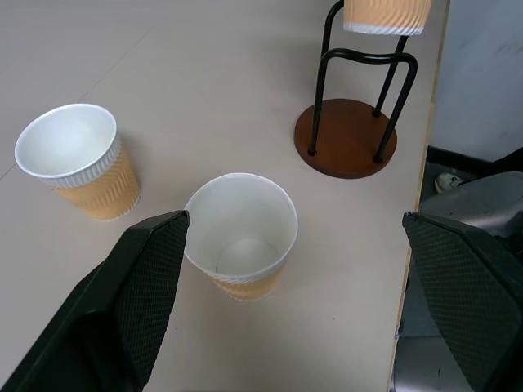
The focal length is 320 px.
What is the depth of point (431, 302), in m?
0.089
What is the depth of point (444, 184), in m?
1.018
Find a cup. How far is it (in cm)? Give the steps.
Position in the image: (71, 149)
Opposite edges: (60, 195), (113, 117)
Apparent size = sqrt((113 - 60)^2 + (195 - 117)^2) = 94 px
Physical size ≈ 7.3 cm
Depth = focal length * physical size / apparent size = 320 * 7.3 / 94 = 24.9 cm
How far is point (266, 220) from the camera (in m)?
0.250
